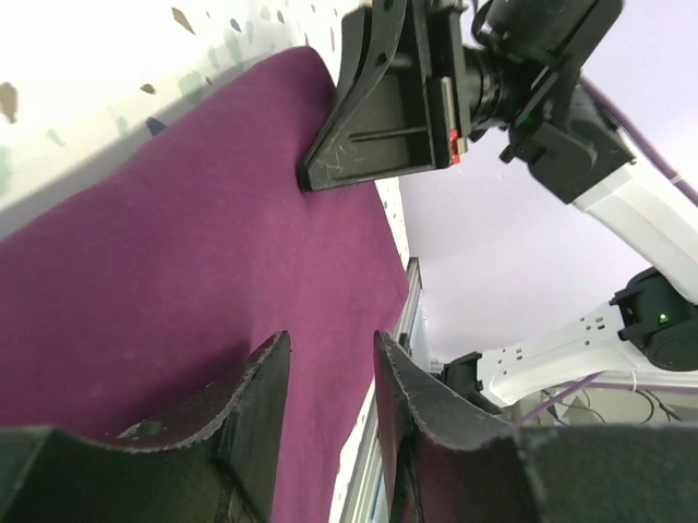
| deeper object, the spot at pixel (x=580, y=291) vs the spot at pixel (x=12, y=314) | spot at pixel (x=580, y=291) |
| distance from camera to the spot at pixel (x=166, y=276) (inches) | 5 |
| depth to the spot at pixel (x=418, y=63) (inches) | 9 |
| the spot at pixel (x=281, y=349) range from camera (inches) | 5 |
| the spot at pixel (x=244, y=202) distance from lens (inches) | 7 |
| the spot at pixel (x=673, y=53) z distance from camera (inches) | 22 |
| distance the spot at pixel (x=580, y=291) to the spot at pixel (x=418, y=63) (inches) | 28 |
